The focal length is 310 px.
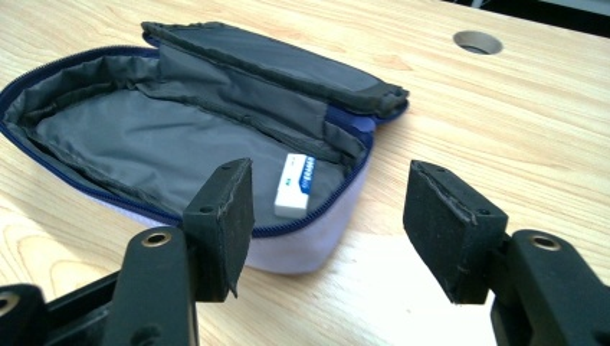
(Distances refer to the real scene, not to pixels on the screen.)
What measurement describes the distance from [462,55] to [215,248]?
0.328 m

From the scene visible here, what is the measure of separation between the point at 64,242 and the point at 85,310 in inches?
5.76

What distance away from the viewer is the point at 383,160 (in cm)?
22.0

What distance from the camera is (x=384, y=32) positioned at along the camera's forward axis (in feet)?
1.113

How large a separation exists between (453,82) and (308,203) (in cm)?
19.2

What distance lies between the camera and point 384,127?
243 mm

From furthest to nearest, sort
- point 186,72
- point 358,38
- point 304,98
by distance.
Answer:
point 358,38 > point 186,72 > point 304,98

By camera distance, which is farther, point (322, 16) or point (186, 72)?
point (322, 16)

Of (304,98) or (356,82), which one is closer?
(304,98)

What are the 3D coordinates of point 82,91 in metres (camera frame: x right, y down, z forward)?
(-0.165, -0.060, 0.231)

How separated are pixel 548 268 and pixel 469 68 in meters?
0.288

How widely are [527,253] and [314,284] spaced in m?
0.116

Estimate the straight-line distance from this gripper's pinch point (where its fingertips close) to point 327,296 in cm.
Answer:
7.5

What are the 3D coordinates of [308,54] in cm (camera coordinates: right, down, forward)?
(0.4, -10.0, 26.4)

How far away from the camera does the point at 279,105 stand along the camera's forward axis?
0.210 meters

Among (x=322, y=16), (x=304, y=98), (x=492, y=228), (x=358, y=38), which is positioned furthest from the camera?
(x=322, y=16)

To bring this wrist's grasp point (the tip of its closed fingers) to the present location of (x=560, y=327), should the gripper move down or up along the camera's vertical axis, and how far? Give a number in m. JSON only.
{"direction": "down", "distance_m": 0.017}

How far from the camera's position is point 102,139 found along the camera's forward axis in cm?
20.7

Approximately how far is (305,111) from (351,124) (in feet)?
0.107

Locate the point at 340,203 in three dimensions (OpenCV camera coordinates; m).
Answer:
(0.018, 0.015, 0.154)

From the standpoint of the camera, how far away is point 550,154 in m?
0.227

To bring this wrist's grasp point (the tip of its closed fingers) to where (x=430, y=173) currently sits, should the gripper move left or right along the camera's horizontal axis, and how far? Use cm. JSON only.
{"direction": "right", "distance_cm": 2.9}

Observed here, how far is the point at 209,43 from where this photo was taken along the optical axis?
0.758ft

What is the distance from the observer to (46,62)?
295mm

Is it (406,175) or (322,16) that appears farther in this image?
(322,16)

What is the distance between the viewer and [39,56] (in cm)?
30.1

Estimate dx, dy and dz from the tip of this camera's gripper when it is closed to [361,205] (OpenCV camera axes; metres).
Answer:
(0.027, 0.014, 0.084)
